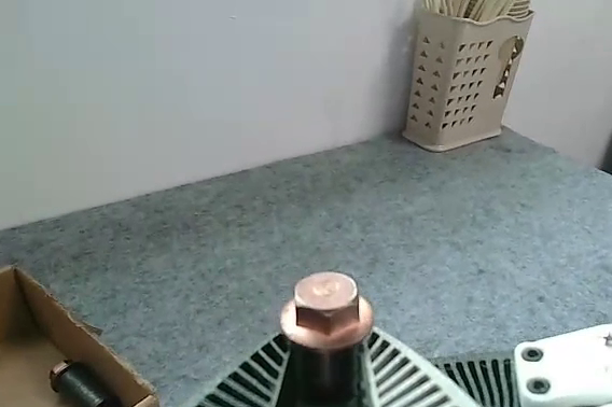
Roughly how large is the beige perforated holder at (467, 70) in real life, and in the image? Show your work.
Real size ~ 15.6 cm
Opposite edges: (458, 145), (475, 22)
Size in pixels = sqrt((475 - 458)**2 + (145 - 22)**2) = 124 px
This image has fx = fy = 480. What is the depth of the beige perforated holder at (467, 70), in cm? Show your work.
Distance = focal length * real size / size in pixels = 480 * 15.6 / 124 = 60.4 cm
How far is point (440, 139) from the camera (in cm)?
64.3
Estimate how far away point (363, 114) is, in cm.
63.4
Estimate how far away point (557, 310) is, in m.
0.407
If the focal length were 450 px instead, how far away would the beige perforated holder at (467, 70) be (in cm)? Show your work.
Distance = focal length * real size / size in pixels = 450 * 15.6 / 124 = 56.6 cm
